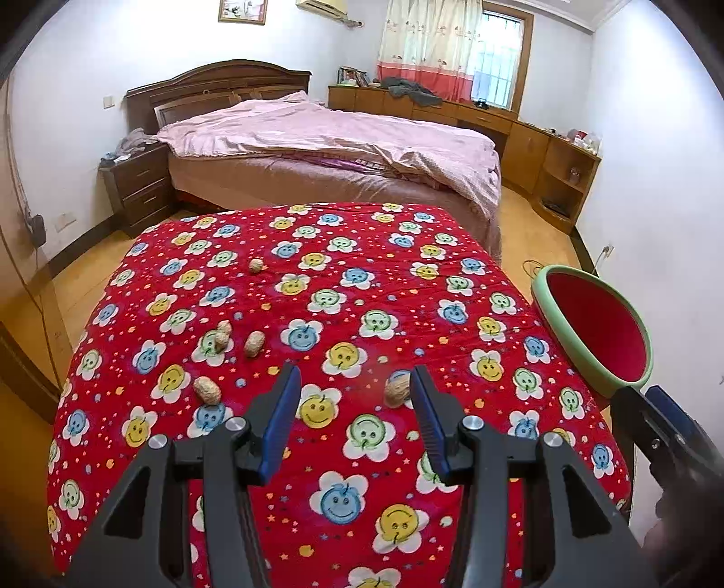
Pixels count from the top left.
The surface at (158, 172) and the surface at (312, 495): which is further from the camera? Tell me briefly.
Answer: Farther: the surface at (158, 172)
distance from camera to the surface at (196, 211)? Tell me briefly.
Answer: It's about 149.1 cm away.
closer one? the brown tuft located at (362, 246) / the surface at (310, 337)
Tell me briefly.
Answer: No brown tuft in view, so I can't say.
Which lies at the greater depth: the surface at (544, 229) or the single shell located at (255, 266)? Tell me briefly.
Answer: The surface at (544, 229) is the more distant one.
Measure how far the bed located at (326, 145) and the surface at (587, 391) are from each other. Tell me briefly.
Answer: About 115.6 cm.
